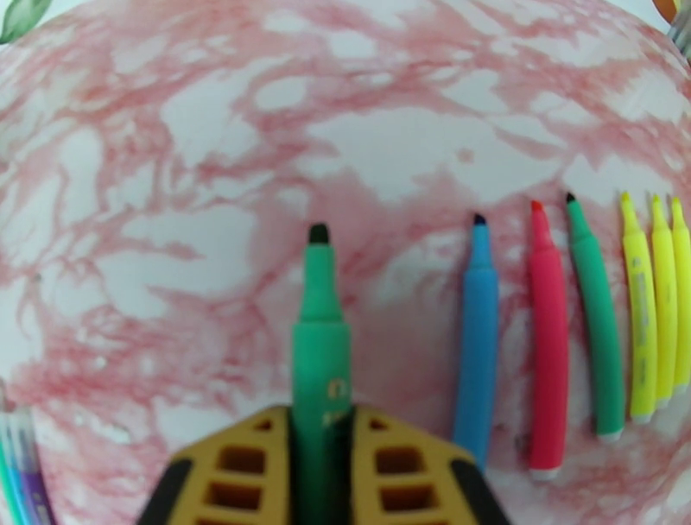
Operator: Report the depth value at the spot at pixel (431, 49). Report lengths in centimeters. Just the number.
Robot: 18.9
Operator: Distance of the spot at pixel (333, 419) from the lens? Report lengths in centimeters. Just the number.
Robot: 7.7
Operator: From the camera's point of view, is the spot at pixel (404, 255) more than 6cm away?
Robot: Yes
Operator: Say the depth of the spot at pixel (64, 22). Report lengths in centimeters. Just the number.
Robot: 27.3
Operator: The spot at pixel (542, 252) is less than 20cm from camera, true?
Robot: Yes
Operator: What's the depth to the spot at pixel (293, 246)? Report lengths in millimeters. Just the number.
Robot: 154
